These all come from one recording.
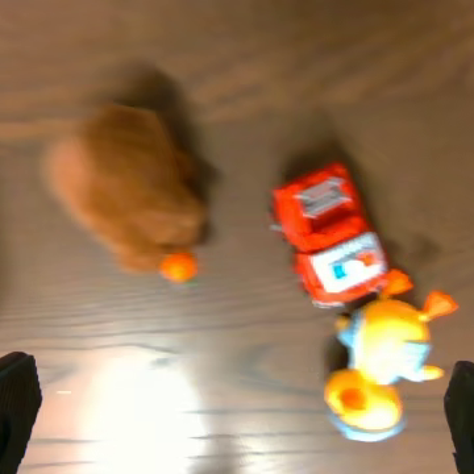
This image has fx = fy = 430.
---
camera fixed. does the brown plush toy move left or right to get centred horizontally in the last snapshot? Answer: Right.
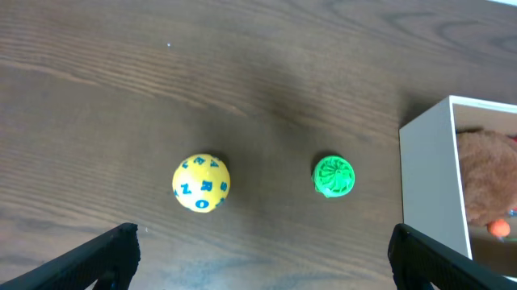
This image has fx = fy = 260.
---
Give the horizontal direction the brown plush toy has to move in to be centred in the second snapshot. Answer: Left.
